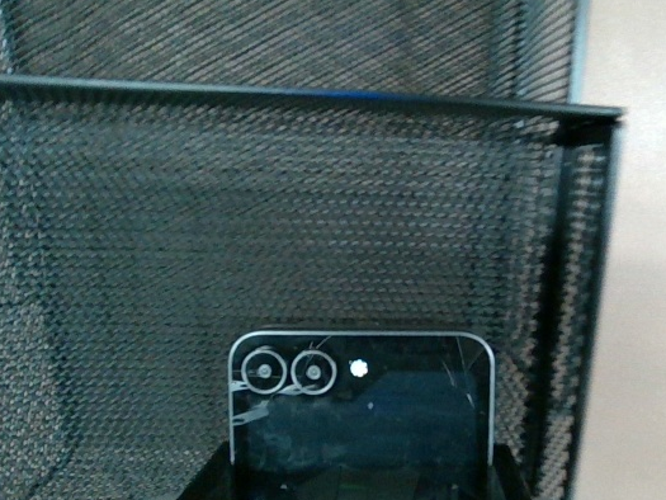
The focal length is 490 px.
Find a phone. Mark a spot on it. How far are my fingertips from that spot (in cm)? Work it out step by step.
Where the fingertips would meet: pixel (369, 463), depth ≈ 16.4 cm
Phone: pixel (363, 429), depth ≈ 13.7 cm
Ahead = object depth − fingertip depth = 13.7 − 16.4 = -2.7 cm
Right of the fingertips ≈ 0.0 cm
Down from the fingertips ≈ -1.9 cm
Straight-line distance = √(ahead² + right² + down²) = √((-2.7)² + 0.0² + (-1.9)²) = 3.3 cm
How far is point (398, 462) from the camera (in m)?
0.138
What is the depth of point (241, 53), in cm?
24.6
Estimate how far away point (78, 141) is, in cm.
25.0
